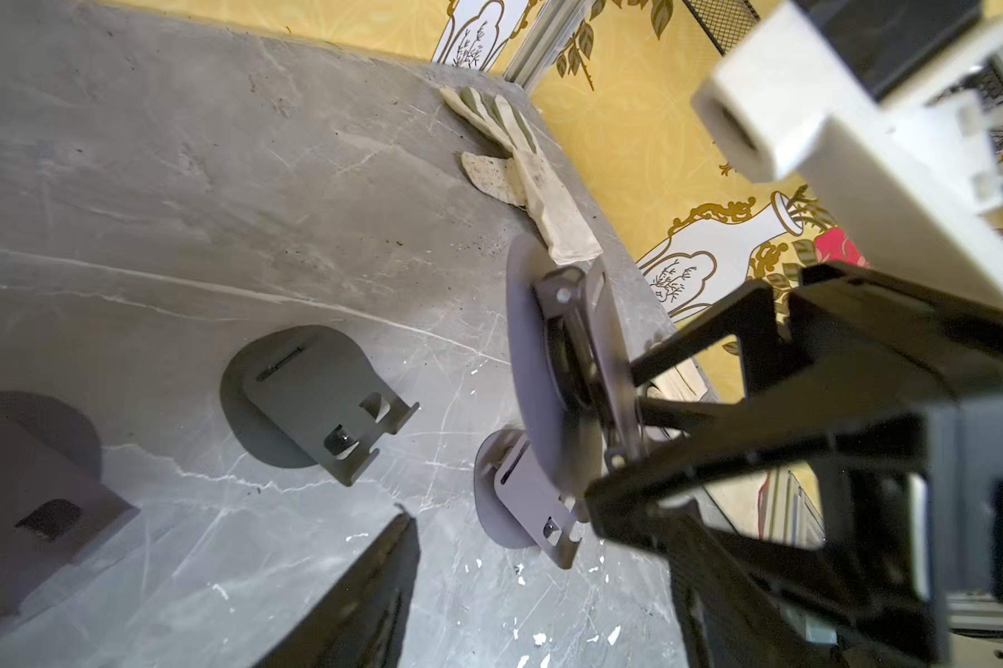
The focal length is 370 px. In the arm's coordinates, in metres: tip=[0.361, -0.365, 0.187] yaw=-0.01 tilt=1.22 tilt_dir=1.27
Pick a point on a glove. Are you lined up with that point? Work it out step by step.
Glove: pixel (521, 182)
Where the gripper would land if lowered vertically: (339, 582)
Gap right in the image ~ 0.079 m
Gap up in the image ~ 0.371 m
Image right, in the arm's axes = (cos(yaw), sin(yaw)) = (cos(-0.01), sin(-0.01)) = (1.000, -0.010)
Image up, in the arm's axes = (-sin(yaw), cos(yaw)) = (0.010, 1.000)
Move = gap right * image right + gap up * image up = 0.079 * (1.000, -0.010) + 0.371 * (0.010, 1.000) = (0.083, 0.370) m
Target = tip + move = (0.361, -0.365) + (0.083, 0.370) = (0.444, 0.005) m
Distance to move = sqrt(0.083**2 + 0.370**2) = 0.379 m
Lined up (within 0.02 m)? 0.379 >= 0.02, so no
